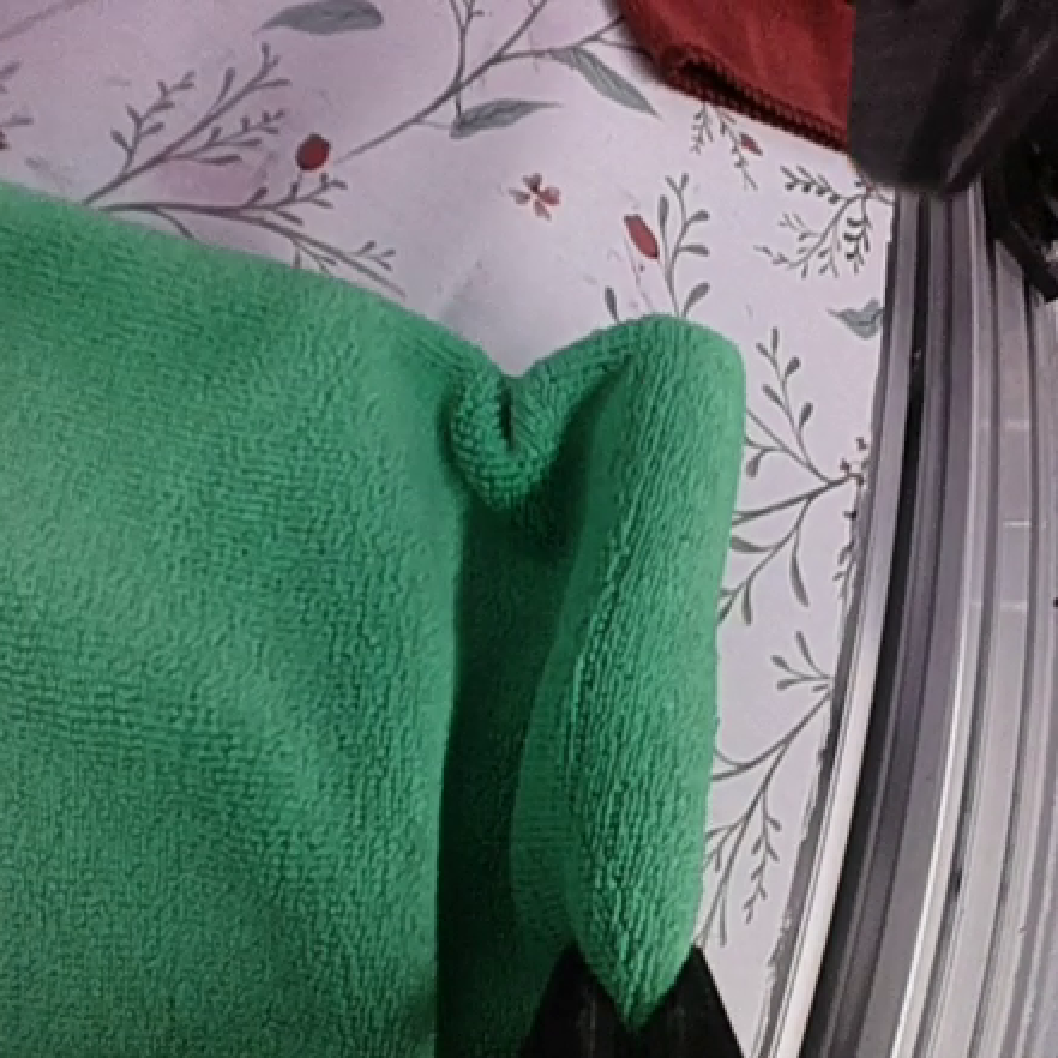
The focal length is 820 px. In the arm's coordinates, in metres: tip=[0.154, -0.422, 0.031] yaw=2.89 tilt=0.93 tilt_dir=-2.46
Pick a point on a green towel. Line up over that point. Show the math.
Green towel: pixel (291, 624)
Where the gripper would land: (519, 942)
Error right in the picture ≈ -0.041 m
Error up in the picture ≈ 0.042 m
Picture right, in the arm's axes = (cos(yaw), sin(yaw)) = (cos(2.89), sin(2.89)) = (-0.969, 0.249)
Picture up, in the arm's axes = (-sin(yaw), cos(yaw)) = (-0.249, -0.969)
Move = error right × picture right + error up × picture up = -0.041 × (-0.969, 0.249) + 0.042 × (-0.249, -0.969) = (0.029, -0.051) m
Goal = tip + move = (0.154, -0.422) + (0.029, -0.051) = (0.183, -0.473) m
Length of the move = √(0.029² + (-0.051)²) = 0.059 m
Lined up before the move (within 0.02 m)? 0.059 ≥ 0.02, so no
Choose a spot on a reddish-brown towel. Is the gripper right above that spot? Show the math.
Reddish-brown towel: pixel (761, 58)
Where the gripper would land: (519, 942)
Error right in the picture ≈ 0.062 m
Error up in the picture ≈ 0.214 m
Picture right, in the arm's axes = (cos(yaw), sin(yaw)) = (cos(2.89), sin(2.89)) = (-0.969, 0.249)
Picture up, in the arm's axes = (-sin(yaw), cos(yaw)) = (-0.249, -0.969)
Move = error right × picture right + error up × picture up = 0.062 × (-0.969, 0.249) + 0.214 × (-0.249, -0.969) = (-0.113, -0.192) m
Goal = tip + move = (0.154, -0.422) + (-0.113, -0.192) = (0.041, -0.614) m
Length of the move = √((-0.113)² + (-0.192)²) = 0.223 m
Lined up (within 0.02 m)? 0.223 ≥ 0.02, so no
